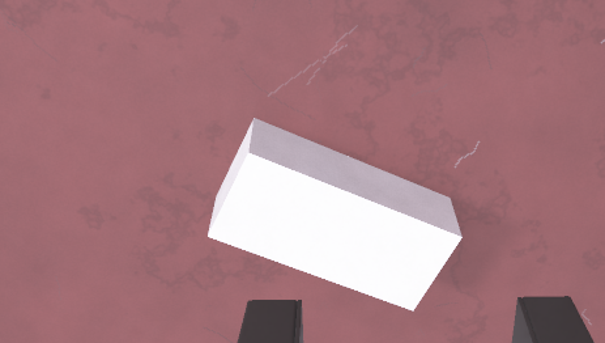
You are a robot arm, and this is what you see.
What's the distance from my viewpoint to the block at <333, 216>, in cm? around 25.2 cm
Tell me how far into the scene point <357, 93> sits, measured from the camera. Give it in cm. around 25.6 cm
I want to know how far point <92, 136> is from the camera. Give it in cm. around 26.6 cm
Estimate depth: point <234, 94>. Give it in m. around 0.257 m
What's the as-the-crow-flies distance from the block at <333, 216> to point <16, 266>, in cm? around 13.1 cm
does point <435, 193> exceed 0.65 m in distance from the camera no
